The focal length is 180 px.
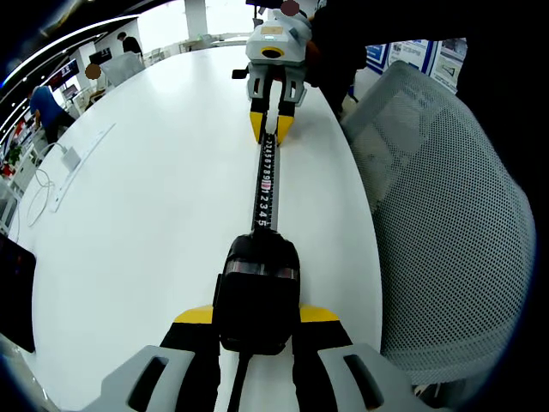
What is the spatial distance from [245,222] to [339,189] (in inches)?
5.15

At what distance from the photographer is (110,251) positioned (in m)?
0.171

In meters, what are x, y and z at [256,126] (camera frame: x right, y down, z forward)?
(-0.013, -0.132, 0.245)

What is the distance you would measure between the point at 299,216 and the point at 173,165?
0.196 meters

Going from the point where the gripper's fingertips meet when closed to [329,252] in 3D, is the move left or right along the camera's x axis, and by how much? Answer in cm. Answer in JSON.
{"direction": "right", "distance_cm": 6.6}

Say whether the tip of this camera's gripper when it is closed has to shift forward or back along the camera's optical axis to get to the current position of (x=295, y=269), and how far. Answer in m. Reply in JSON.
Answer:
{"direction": "back", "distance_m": 0.022}

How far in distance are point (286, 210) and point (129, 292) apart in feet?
0.673

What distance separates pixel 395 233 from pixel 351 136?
21.9cm

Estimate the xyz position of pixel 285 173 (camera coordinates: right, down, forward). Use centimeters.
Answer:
(2.7, -5.8, 23.7)

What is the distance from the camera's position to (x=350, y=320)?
0.486ft

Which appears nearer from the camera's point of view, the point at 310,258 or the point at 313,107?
the point at 310,258

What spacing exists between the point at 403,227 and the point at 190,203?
27.0cm

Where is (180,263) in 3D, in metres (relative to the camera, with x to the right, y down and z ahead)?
(-0.088, 0.048, 0.173)

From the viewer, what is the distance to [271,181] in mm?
224

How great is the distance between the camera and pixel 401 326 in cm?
13.4

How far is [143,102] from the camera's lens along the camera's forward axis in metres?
0.396

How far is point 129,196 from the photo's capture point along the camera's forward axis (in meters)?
0.215

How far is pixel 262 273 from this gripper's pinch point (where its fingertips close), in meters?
0.043

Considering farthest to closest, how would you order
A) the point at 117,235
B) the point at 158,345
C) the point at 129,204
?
the point at 129,204 > the point at 117,235 > the point at 158,345

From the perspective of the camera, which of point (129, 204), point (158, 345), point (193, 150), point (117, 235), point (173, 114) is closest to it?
point (158, 345)

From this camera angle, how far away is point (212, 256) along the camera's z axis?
7.04 inches

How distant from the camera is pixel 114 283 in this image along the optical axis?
0.500 ft

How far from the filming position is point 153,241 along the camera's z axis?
0.600ft

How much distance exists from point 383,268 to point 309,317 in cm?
17.0

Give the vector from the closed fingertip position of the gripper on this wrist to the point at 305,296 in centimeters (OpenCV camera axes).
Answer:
(3.6, 1.8, 4.6)

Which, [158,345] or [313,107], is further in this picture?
[313,107]
